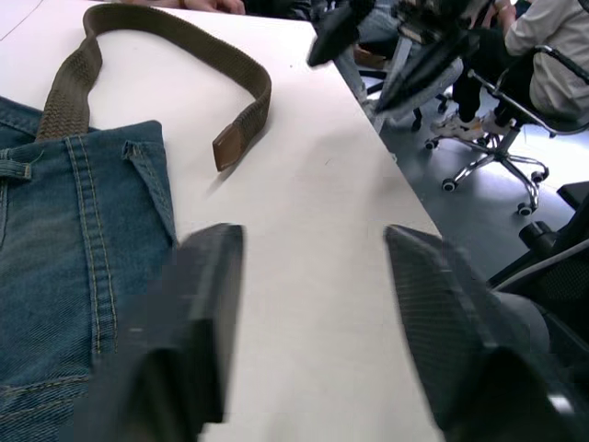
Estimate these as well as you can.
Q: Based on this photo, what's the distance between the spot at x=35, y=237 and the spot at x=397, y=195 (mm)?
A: 279 mm
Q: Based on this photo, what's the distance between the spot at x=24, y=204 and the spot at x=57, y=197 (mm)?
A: 20 mm
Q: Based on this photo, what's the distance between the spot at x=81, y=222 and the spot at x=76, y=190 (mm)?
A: 30 mm
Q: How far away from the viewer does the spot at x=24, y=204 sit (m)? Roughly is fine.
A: 0.25 m
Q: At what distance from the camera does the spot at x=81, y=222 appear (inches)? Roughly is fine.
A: 10 in
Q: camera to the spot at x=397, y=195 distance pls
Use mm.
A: 326 mm
